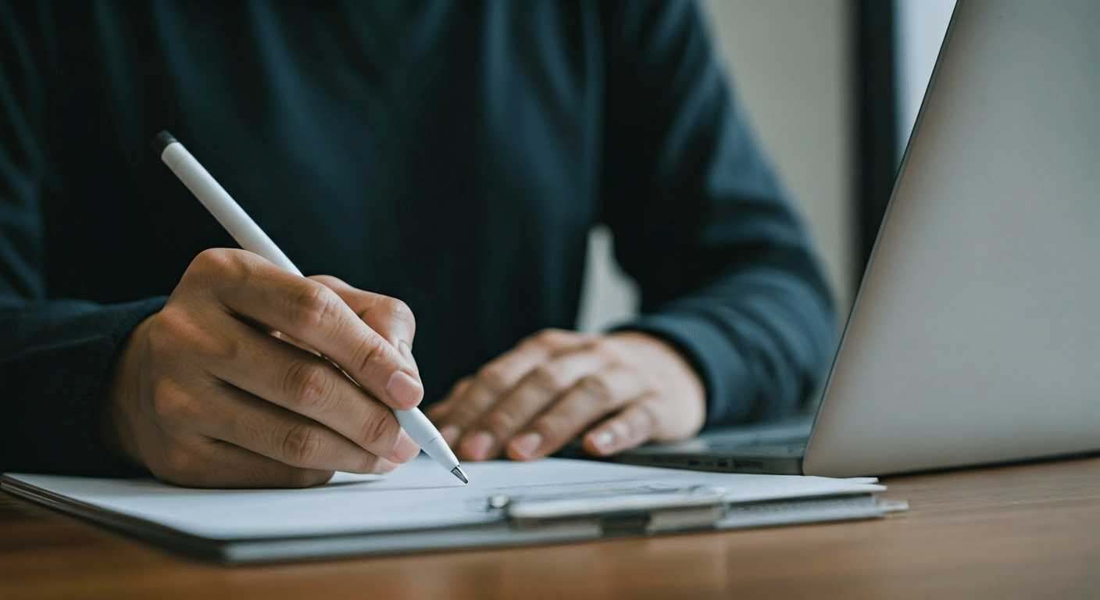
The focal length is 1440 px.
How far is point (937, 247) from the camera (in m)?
0.38
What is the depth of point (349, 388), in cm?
38.3
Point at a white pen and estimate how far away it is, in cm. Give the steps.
Position in the image: (275, 257)
Opposite edges: (159, 134), (466, 481)
Size in the image = √((466 - 159)² + (481 - 134)²) = 463 px
Actual size ≈ 13.2 cm
Depth = focal length × actual size / size in the image = 1440 × 13.2 / 463 = 41.1 cm
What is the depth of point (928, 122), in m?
0.37
